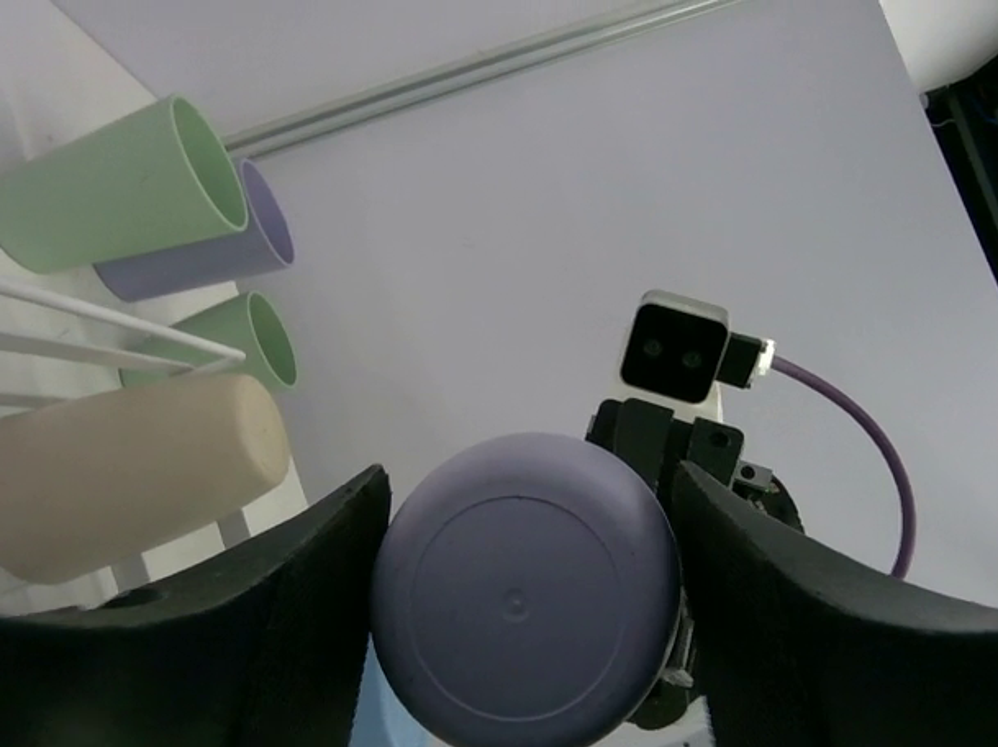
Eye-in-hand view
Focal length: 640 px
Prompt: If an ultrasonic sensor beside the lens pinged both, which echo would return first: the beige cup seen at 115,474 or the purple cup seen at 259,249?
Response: the beige cup

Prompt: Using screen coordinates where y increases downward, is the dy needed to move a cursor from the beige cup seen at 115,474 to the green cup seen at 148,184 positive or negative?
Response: negative

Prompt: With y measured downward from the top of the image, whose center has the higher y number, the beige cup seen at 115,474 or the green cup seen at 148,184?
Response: the beige cup

